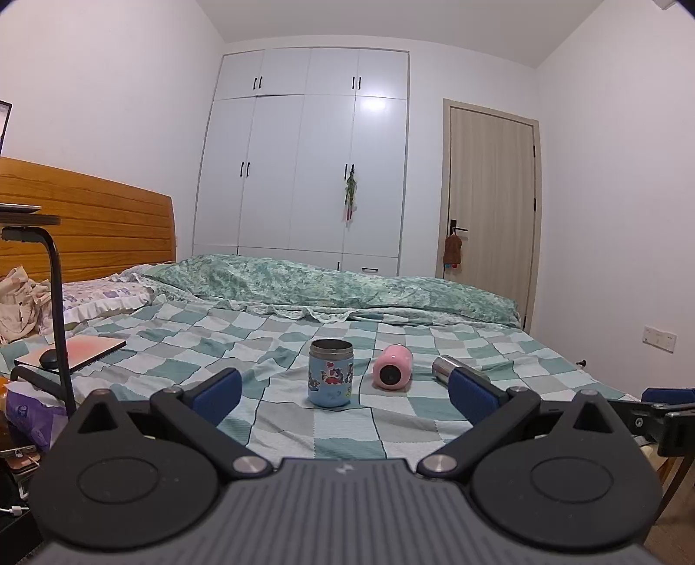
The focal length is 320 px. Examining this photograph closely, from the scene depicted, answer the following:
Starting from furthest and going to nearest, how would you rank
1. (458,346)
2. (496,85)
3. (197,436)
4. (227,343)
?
(496,85) → (458,346) → (227,343) → (197,436)

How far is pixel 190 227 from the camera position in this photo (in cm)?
245.3

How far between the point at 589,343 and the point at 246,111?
3209 mm

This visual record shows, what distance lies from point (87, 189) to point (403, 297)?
1646 millimetres

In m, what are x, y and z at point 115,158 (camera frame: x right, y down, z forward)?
(-1.383, -0.776, 1.431)

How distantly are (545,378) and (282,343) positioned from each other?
0.718 m

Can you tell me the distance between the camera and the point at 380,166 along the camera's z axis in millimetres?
2407

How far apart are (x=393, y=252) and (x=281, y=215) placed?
36.43 inches

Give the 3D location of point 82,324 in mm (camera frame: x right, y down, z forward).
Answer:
(-844, 107, 767)

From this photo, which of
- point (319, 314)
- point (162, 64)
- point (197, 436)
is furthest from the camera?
point (162, 64)

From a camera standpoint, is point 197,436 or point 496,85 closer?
point 197,436

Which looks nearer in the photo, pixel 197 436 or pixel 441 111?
pixel 197 436

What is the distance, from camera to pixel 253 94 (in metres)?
2.389

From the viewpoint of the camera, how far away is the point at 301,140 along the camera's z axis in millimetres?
2414

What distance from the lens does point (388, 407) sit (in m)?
0.571

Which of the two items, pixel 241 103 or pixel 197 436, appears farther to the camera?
pixel 241 103

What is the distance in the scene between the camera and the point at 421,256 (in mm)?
2455

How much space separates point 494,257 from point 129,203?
8.657ft

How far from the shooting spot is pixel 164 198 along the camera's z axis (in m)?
1.965

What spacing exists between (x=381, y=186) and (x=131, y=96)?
1938 millimetres

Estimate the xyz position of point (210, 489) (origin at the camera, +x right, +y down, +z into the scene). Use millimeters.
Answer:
(-27, 38, 50)

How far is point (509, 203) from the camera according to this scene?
238.4 cm

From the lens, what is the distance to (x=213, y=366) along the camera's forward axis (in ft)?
2.240
